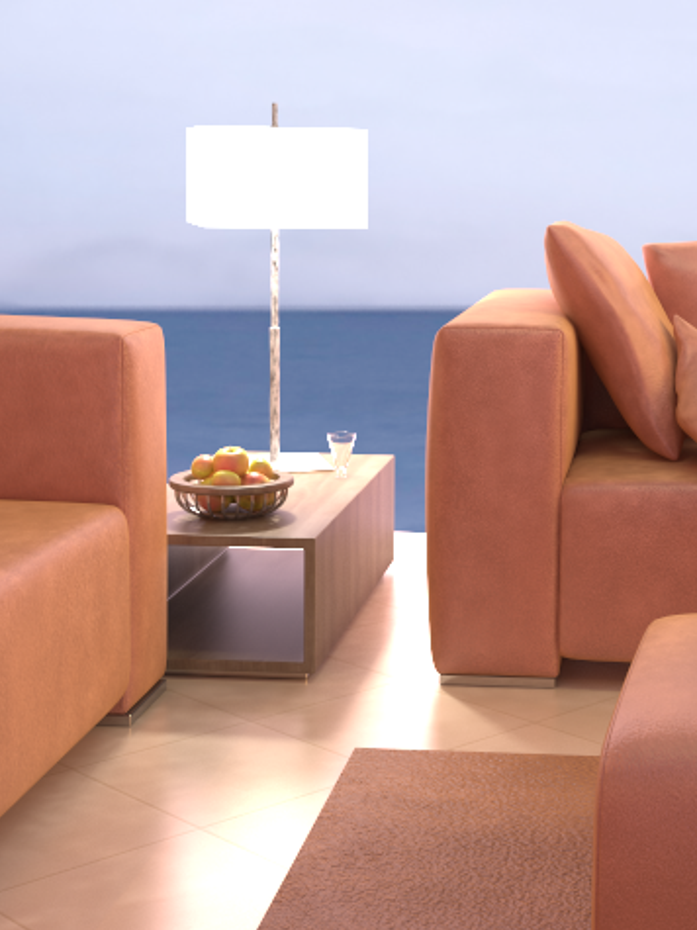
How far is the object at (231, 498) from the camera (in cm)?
332.3
